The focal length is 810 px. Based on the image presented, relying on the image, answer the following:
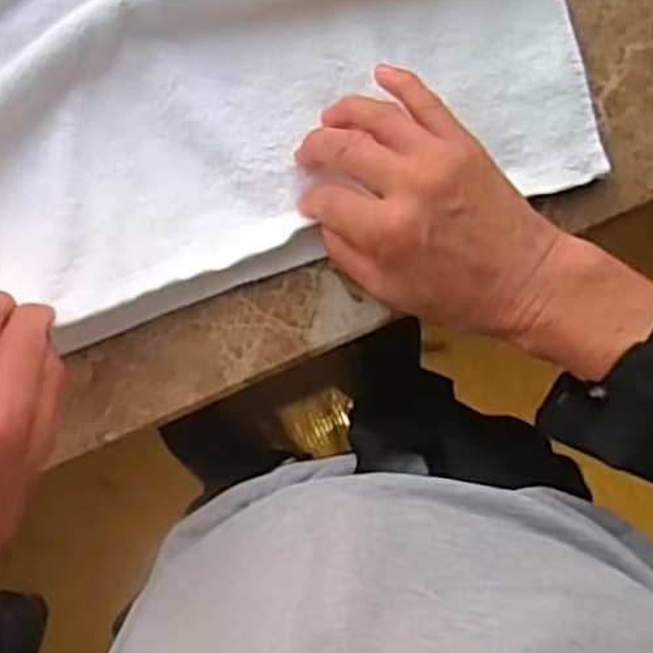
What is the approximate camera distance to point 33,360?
0.378 metres

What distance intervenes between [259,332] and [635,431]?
19.7cm

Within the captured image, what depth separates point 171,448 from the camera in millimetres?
1275

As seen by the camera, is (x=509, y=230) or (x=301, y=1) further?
(x=301, y=1)

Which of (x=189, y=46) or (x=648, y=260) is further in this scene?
(x=648, y=260)

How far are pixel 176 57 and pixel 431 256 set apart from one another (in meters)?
0.188

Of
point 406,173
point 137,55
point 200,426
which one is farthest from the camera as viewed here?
point 200,426

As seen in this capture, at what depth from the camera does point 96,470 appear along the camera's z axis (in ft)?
4.224

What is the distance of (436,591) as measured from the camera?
348mm

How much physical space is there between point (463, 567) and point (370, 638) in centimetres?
7.3

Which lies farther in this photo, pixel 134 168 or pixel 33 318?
pixel 134 168

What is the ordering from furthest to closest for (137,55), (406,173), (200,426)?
(200,426)
(137,55)
(406,173)

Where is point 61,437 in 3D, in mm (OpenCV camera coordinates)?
(-155, 65, 466)

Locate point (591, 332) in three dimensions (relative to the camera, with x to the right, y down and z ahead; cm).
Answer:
(11.8, 0.1, 38.8)

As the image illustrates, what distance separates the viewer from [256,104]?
0.453 metres

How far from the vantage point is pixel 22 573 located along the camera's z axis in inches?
49.50

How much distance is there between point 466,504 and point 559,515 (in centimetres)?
4.3

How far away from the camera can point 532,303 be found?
39.6 centimetres

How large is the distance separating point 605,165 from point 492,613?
0.246m

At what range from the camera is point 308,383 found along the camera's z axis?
4.180ft

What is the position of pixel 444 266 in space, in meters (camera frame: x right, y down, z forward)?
(0.054, -0.029, 0.390)

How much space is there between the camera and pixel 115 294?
1.394 ft

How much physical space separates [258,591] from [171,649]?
0.049 meters
